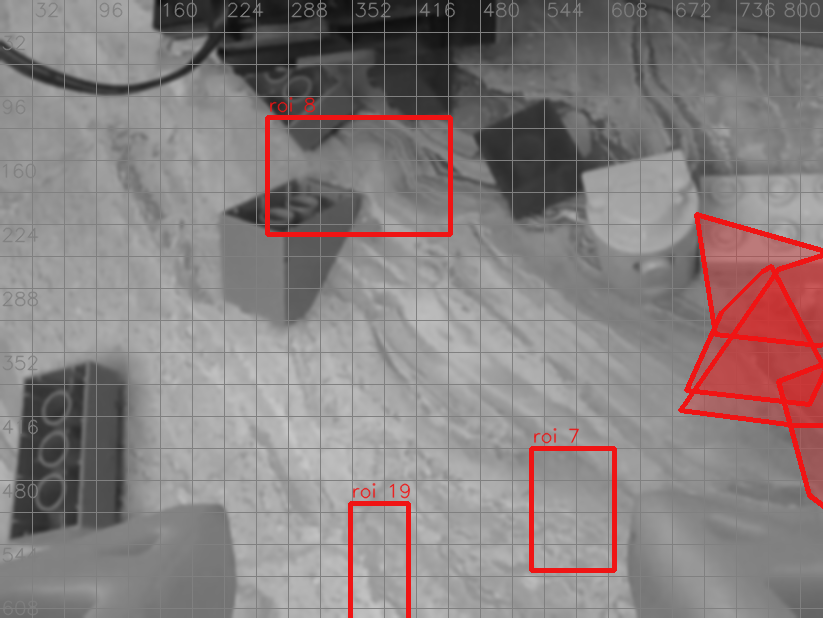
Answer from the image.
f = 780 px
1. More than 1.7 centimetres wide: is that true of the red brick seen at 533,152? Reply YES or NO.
YES
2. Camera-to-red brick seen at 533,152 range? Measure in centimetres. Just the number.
28.9
